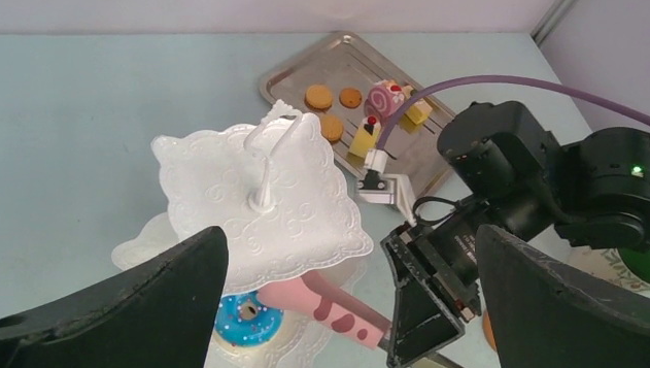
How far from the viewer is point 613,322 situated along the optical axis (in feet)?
0.230

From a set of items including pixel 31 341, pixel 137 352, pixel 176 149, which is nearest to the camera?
pixel 31 341

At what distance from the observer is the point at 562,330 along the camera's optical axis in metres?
0.086

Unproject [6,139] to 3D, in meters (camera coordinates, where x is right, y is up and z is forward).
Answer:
(-0.436, 0.061, 0.634)

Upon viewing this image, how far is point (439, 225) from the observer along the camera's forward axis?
408mm

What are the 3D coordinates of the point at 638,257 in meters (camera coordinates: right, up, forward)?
(0.488, -0.114, 0.655)

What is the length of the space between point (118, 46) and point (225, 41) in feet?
0.569

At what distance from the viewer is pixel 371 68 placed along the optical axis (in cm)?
85.4

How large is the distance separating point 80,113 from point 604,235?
0.687m

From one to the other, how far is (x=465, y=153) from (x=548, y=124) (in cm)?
68.6

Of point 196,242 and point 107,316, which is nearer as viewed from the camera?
point 107,316

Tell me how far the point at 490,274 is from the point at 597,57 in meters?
1.011

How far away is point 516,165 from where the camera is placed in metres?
0.319

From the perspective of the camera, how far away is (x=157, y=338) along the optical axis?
0.322ft

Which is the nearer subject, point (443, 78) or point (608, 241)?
point (608, 241)

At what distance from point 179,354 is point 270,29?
0.804 m

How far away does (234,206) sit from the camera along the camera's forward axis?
36.9 centimetres

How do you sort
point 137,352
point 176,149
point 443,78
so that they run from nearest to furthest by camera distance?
point 137,352 → point 176,149 → point 443,78

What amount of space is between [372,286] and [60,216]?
0.425 metres

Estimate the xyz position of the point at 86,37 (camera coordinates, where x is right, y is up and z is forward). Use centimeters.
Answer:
(-39.1, 24.0, 74.8)

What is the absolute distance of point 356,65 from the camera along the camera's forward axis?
85.2 cm

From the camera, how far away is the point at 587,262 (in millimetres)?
679

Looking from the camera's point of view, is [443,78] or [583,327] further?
[443,78]
